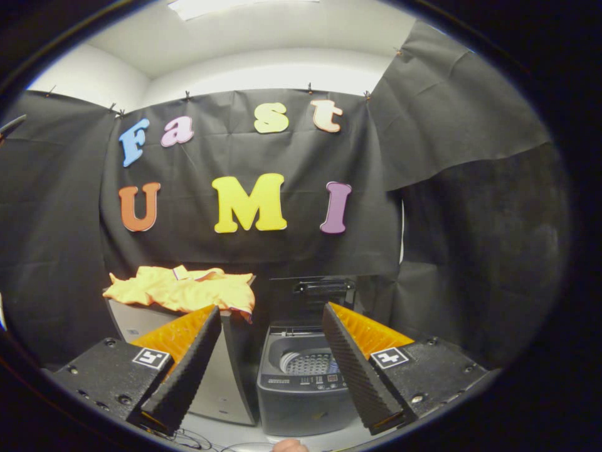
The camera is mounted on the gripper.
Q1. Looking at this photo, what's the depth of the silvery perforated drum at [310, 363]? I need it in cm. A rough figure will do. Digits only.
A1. 43

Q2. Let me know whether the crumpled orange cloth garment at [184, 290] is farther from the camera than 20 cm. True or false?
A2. True

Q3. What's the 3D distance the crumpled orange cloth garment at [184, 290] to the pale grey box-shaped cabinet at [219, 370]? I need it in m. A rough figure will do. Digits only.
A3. 0.26

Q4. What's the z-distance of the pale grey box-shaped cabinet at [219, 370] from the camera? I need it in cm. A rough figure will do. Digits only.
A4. 34

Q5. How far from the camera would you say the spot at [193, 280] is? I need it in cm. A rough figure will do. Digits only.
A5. 47

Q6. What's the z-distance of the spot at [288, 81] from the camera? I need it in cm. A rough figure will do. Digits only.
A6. 97

